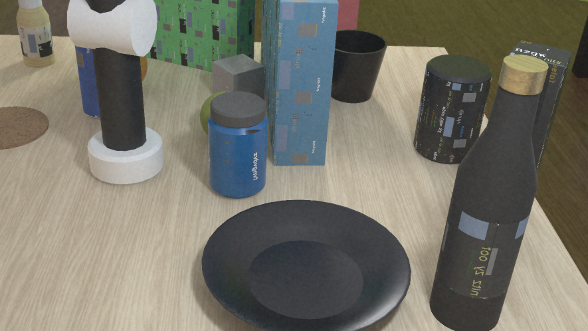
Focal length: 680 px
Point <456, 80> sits 73.2 cm from the camera.
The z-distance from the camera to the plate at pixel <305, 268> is 61.7 cm.
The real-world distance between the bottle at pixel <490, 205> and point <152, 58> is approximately 64.6 cm.
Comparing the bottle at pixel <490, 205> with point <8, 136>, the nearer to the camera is the bottle at pixel <490, 205>.
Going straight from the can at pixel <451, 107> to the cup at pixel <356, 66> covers 16.8 cm.
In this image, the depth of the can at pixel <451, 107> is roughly 74.7 cm.
